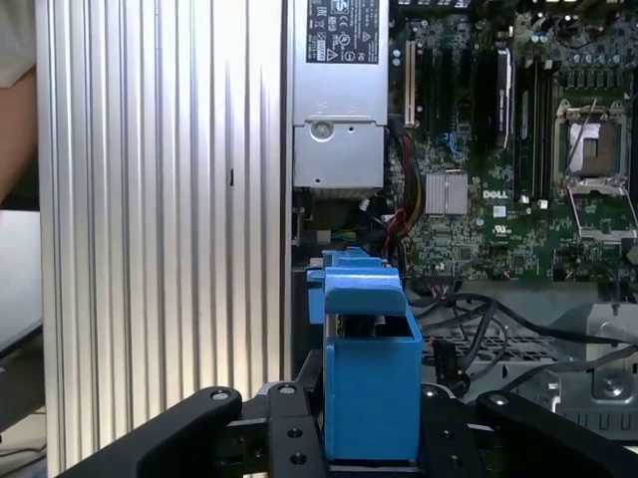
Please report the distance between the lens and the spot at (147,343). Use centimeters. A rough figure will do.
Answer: Roughly 43cm.
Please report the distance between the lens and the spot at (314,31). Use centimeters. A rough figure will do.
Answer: Roughly 27cm.
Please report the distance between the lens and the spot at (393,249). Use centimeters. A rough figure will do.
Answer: Roughly 39cm.
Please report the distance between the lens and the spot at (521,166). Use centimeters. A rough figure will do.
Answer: Roughly 40cm.
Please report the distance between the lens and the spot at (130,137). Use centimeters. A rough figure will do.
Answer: Roughly 43cm.
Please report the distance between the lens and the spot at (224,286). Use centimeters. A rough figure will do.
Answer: Roughly 43cm.
